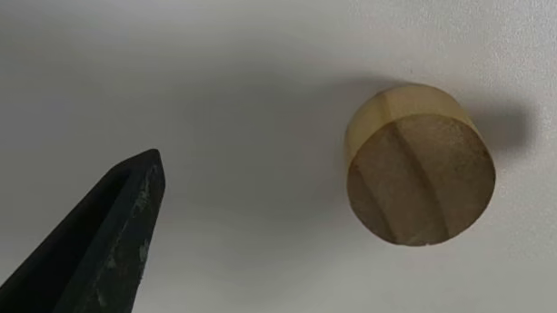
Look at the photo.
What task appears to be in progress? The gripper appears to be approaching or moving near the object on the surface, possibly to manipulate it.
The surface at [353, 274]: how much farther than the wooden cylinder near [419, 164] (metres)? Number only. 0.036
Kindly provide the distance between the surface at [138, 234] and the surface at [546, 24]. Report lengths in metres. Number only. 0.099
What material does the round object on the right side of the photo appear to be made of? It appears to be made of wood.
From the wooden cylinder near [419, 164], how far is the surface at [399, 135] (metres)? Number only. 0.008
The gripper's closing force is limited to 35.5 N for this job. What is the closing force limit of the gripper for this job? The closing force limit is 35.5 N.
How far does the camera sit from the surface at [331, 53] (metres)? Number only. 0.136
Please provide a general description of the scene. A short, rounded object with a brown top and lighter tan sides rests on a plain, pale grey surface. A dark, pointed gripper finger extends into view from the lower left corner. Soft shadows fall across the surface.
